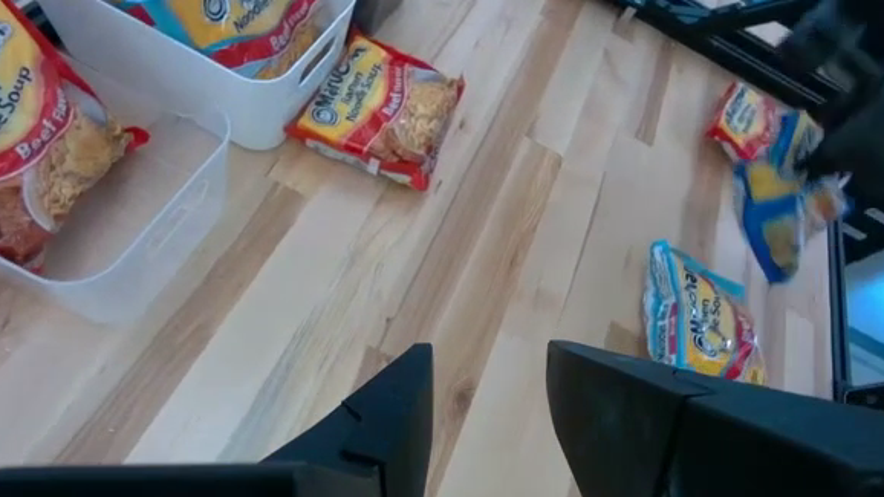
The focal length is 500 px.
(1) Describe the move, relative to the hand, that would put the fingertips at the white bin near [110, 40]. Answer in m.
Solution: 0.236 meters left, then 0.095 meters up, then 0.269 meters forward
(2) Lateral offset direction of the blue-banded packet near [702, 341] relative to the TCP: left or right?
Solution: right
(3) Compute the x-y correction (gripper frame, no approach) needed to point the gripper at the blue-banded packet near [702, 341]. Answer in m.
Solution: 0.183 meters right, then 0.113 meters down
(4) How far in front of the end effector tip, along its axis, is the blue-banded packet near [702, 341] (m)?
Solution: 0.236 meters
